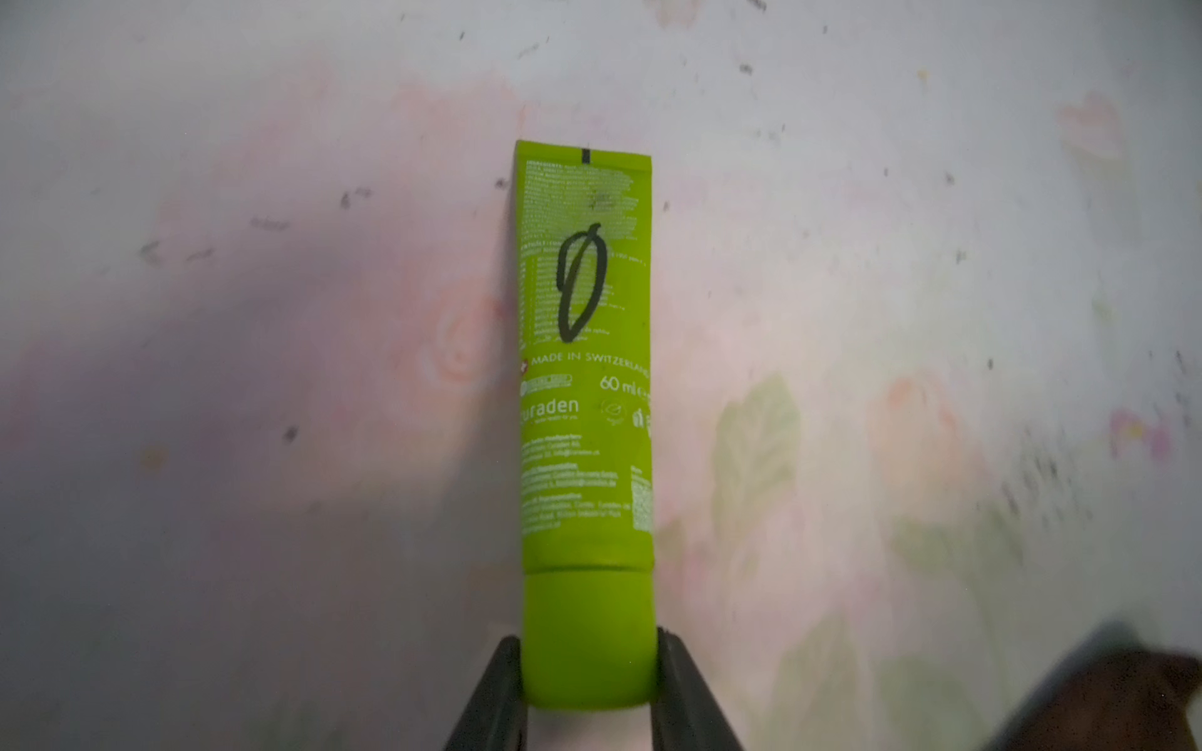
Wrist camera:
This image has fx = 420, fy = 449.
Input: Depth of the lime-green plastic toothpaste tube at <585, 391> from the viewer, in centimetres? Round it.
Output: About 10 centimetres.
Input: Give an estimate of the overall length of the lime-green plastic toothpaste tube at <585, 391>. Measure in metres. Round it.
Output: About 0.14 metres.
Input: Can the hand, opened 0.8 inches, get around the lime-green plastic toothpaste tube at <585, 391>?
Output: No.
